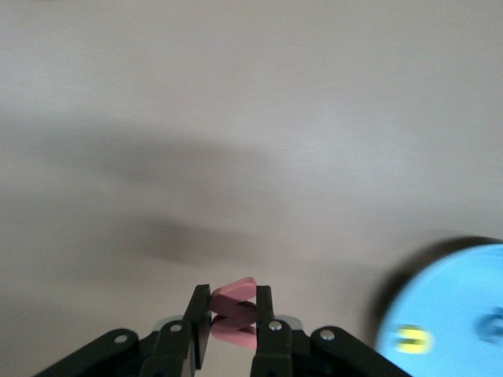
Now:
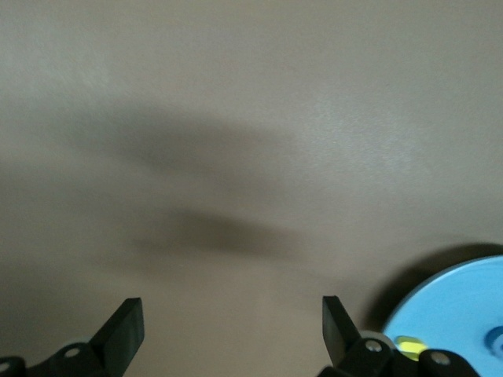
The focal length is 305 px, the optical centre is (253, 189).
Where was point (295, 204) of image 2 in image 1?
[305, 204]
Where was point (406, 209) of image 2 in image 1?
[403, 207]
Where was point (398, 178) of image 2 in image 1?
[395, 180]
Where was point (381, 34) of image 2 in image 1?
[378, 53]
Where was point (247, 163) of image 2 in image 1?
[261, 168]
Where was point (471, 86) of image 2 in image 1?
[455, 99]
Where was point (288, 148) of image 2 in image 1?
[298, 154]
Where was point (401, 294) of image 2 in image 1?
[400, 284]
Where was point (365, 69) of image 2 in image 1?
[365, 84]
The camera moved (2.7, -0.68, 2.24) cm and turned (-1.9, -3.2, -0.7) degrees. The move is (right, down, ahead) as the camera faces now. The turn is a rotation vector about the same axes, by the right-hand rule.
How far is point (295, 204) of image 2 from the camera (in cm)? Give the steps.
Same point in image 1: (305, 204)
Lens distortion: small
Corrected for the turn = (305, 204) rotated by (1.9, 3.2, 0.7) degrees = (323, 195)
Parallax in x = 323 - 295 = 28 px
Pixels from centre = 323 - 253 = 70 px
Depth = (focal length · move right - pixels from centre · move ahead) / parallax = (305 · 2.7 - 70 · 2.24) / 28 = (823.5 - 156.8) / 28 = 666.7 / 28 = 23.8 cm
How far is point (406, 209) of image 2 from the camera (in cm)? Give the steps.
Same point in image 1: (403, 207)
Lens distortion: small
Corrected for the turn = (403, 207) rotated by (1.9, 3.2, 0.7) degrees = (424, 199)
Parallax in x = 424 - 406 = 18 px
Pixels from centre = 424 - 253 = 171 px
Depth = (focal length · move right - pixels from centre · move ahead) / parallax = (305 · 2.7 - 171 · 2.24) / 18 = (823.5 - 383.04) / 18 = 440.46 / 18 = 24.5 cm
